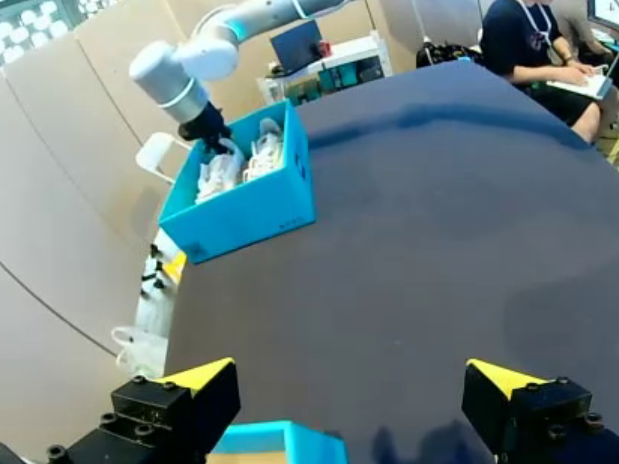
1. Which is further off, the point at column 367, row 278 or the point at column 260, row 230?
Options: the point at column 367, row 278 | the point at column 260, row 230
the point at column 260, row 230
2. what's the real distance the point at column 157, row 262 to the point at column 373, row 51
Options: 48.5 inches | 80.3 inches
80.3 inches
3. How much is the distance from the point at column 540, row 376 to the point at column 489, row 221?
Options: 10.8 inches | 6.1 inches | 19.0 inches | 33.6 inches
10.8 inches
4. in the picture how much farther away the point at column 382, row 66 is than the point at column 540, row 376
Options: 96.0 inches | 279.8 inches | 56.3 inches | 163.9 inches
56.3 inches
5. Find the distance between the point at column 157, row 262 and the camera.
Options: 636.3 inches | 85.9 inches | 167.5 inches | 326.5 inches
85.9 inches
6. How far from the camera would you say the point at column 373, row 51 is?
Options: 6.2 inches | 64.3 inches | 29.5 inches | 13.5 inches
64.3 inches
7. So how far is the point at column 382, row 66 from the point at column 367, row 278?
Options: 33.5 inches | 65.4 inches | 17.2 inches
65.4 inches
